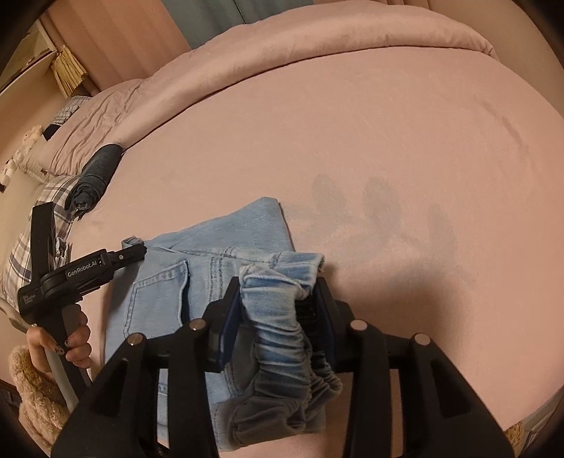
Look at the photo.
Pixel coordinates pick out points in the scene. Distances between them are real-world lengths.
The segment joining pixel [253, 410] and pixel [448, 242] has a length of 167 mm.
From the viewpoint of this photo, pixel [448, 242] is 125 mm away.
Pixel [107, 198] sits 414 mm from the camera.
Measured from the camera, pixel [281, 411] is 80 mm away.
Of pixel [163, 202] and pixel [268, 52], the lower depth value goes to pixel [163, 202].
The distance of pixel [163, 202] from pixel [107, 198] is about 305 mm.
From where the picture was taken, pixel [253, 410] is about 83 mm away.
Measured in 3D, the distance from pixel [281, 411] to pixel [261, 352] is 34 mm.
